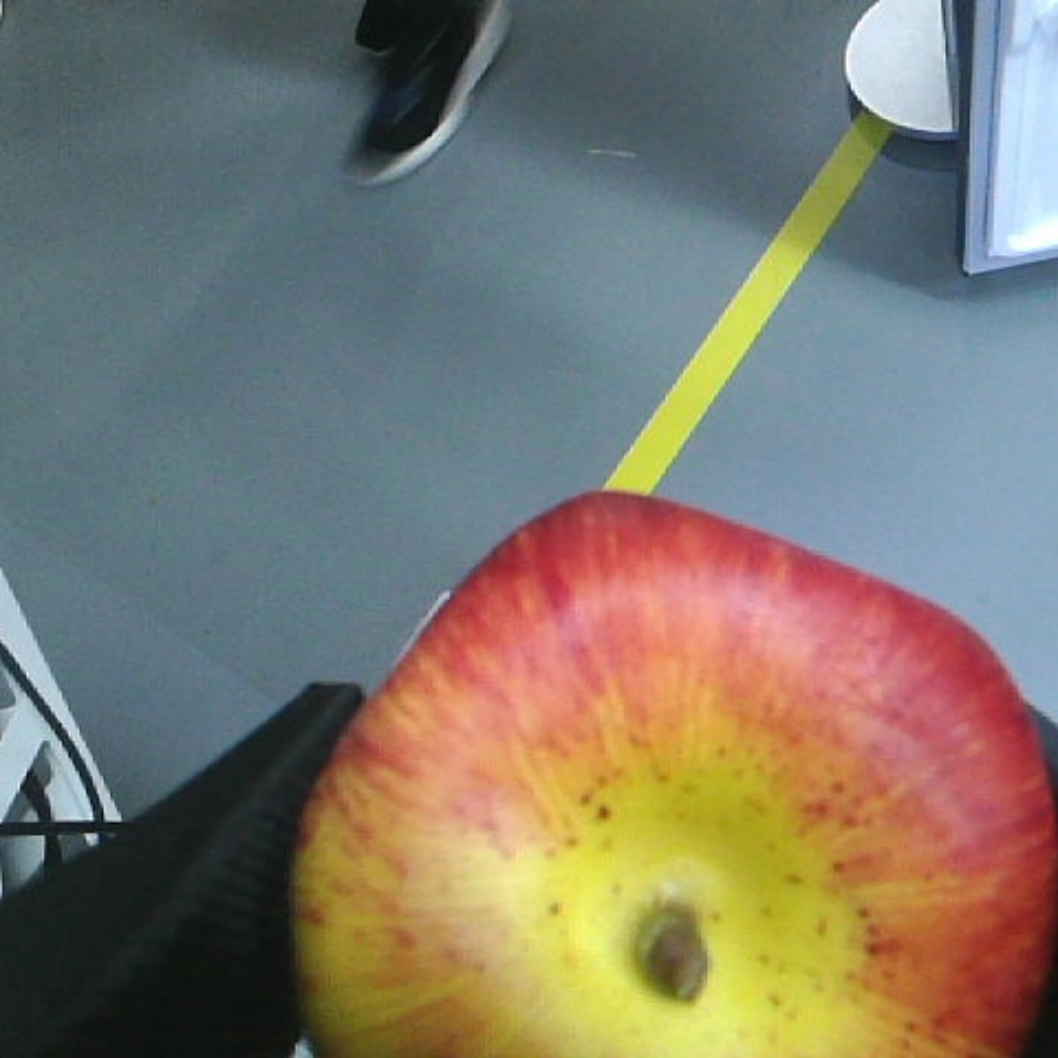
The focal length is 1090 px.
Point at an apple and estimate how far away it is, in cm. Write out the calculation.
Location: (673, 752)
Edges: (322, 774), (1045, 774)
Size in the image = 1045 − 322 = 723 px
Physical size ≈ 6.3 cm
Distance = focal length × physical size / size in the image = 1090 × 6.3 / 723 = 9.5 cm
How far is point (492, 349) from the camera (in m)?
1.381
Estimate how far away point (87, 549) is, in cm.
137.3
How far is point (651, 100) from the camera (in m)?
1.526
